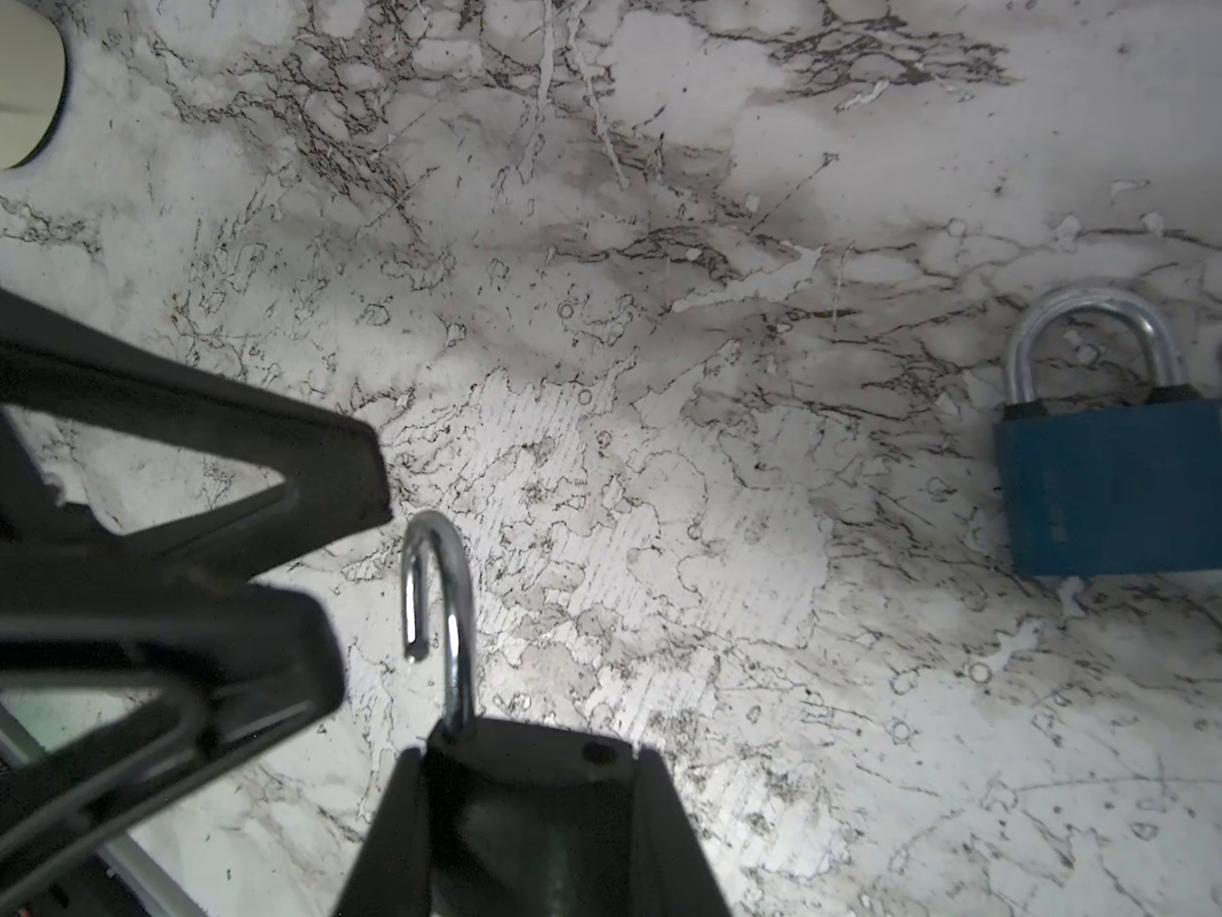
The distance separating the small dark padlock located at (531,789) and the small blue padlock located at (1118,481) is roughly six inches.
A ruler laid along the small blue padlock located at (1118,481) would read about three inches.
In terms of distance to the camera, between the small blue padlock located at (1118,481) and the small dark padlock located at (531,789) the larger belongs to the small blue padlock.
